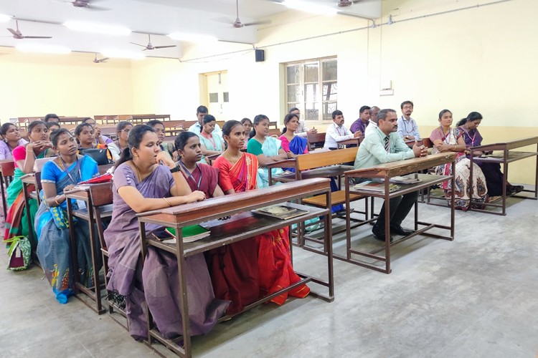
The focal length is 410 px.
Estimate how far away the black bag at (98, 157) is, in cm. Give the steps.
Edges: (79, 153), (110, 153)
Actual size ≈ 27.0 cm
Size in the image = 110 - 79 = 31 px
Distance = focal length * actual size / size in the image = 410 * 27.0 / 31 = 357.1 cm
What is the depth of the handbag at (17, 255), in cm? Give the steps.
Edges: (19, 235), (19, 271)
Actual size ≈ 28.3 cm
Size in the image = 271 - 235 = 36 px
Distance = focal length * actual size / size in the image = 410 * 28.3 / 36 = 322.3 cm
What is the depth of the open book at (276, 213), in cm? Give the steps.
Edges: (252, 211), (307, 211)
Actual size ≈ 33.0 cm
Size in the image = 307 - 252 = 55 px
Distance = focal length * actual size / size in the image = 410 * 33.0 / 55 = 246.0 cm
